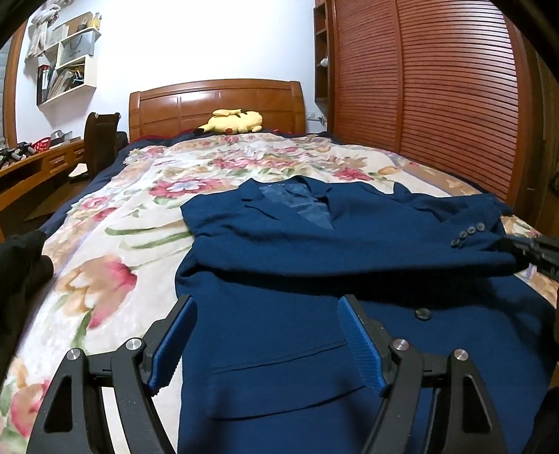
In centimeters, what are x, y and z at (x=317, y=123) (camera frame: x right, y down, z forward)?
(33.6, -89.2, 182.1)

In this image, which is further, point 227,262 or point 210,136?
point 210,136

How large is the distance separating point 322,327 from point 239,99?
1702mm

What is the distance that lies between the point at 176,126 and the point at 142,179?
92.6 cm

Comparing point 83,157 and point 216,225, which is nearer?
point 216,225

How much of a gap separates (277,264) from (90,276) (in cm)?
25.3

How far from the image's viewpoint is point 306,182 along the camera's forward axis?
0.516 meters

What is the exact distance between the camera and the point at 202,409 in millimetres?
107

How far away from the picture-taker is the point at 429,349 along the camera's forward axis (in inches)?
5.70

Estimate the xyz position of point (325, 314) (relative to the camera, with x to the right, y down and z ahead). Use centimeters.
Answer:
(4.2, 7.8, 19.3)

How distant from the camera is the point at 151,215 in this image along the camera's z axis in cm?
39.4

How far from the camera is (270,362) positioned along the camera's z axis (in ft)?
0.481

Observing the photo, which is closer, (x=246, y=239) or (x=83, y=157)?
(x=246, y=239)

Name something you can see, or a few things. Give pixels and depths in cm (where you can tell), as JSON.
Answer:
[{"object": "floral-quilted bed", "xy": [116, 228], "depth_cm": 34.5}, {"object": "slatted brown wardrobe doors", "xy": [439, 84]}]

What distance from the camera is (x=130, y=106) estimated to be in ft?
4.063

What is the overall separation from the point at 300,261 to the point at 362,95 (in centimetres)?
130.6

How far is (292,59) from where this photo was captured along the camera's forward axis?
1.517 meters

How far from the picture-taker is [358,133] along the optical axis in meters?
1.258
